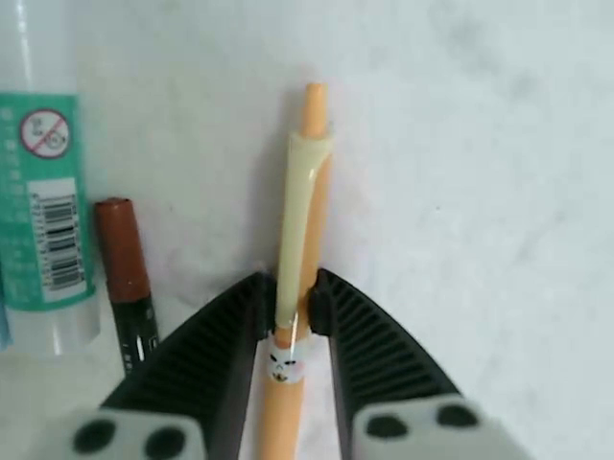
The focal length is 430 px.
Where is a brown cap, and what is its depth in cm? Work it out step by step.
Pixel: (124, 272)
Edge pixels: (111, 197), (131, 302)
Size in pixels = sqrt((131 - 111)^2 + (302 - 197)^2) = 107 px
True size ≈ 3.0 cm
Distance = focal length * true size / size in pixels = 430 * 3.0 / 107 = 12.1 cm
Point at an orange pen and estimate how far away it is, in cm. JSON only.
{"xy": [298, 193], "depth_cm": 12.0}
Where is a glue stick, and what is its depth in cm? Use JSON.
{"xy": [44, 193], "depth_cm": 9.5}
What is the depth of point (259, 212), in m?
0.130
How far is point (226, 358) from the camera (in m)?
0.098
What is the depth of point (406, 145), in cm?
12.3
